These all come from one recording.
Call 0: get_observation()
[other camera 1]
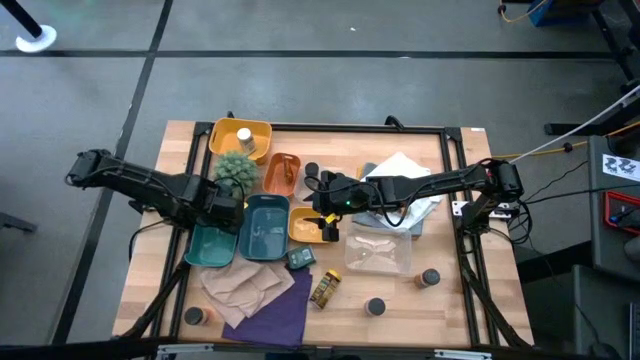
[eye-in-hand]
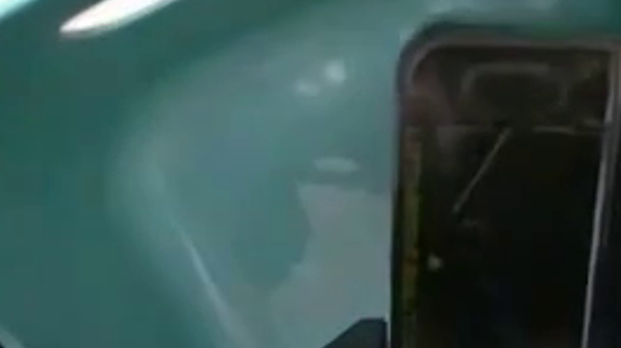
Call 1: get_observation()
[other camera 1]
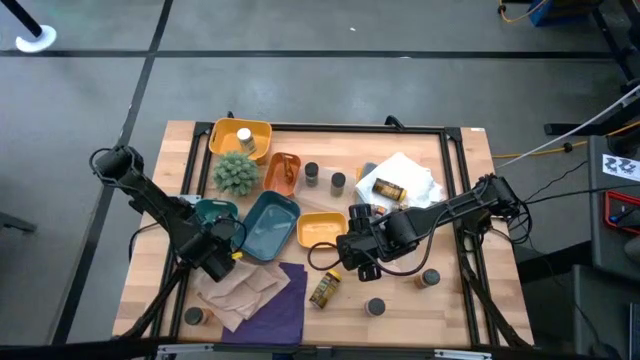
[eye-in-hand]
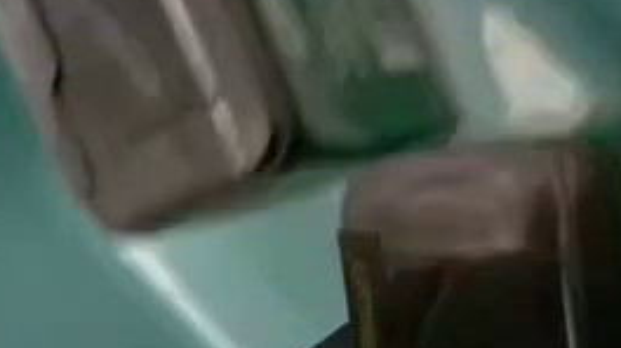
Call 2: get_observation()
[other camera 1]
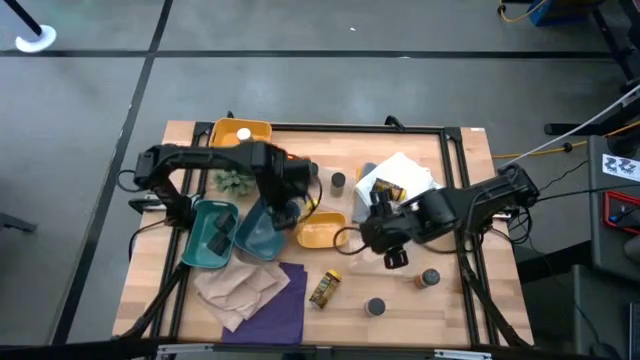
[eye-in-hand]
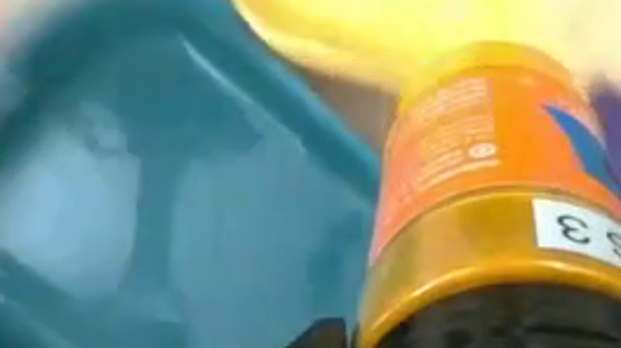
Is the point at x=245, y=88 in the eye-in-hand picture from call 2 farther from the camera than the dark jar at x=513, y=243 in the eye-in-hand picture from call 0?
Yes
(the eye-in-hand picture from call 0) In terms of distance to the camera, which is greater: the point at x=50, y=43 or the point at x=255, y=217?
point at x=255, y=217
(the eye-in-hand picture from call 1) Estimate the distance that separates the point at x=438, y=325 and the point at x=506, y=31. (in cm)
8.6
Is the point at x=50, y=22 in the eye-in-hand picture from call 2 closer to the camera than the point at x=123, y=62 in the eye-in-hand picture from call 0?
No
